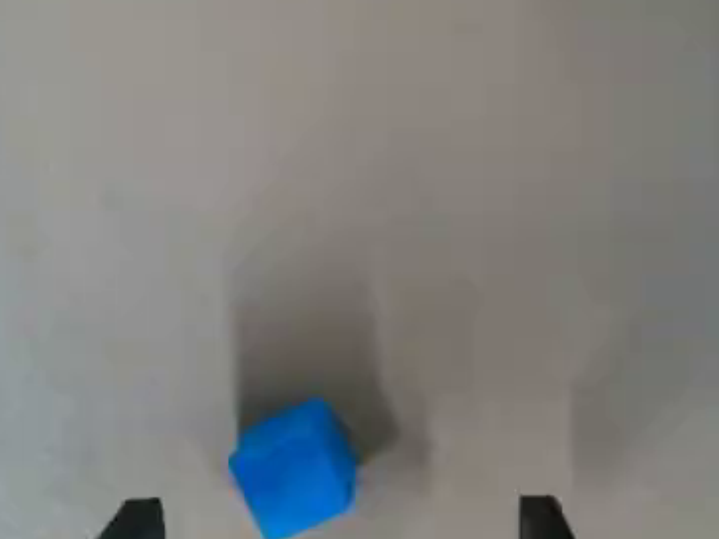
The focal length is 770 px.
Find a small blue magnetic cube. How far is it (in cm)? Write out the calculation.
Position in the image: (292, 470)
Opposite edges: (243, 496), (350, 442)
Size in pixels = sqrt((350 - 243)^2 + (496 - 442)^2) = 120 px
Actual size ≈ 2.5 cm
Distance from the camera = focal length * actual size / size in pixels = 770 * 2.5 / 120 = 16.0 cm
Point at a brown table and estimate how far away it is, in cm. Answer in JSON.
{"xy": [704, 66], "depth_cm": 16.1}
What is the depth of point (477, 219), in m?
0.167
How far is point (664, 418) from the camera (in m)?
0.173
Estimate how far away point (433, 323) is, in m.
0.170
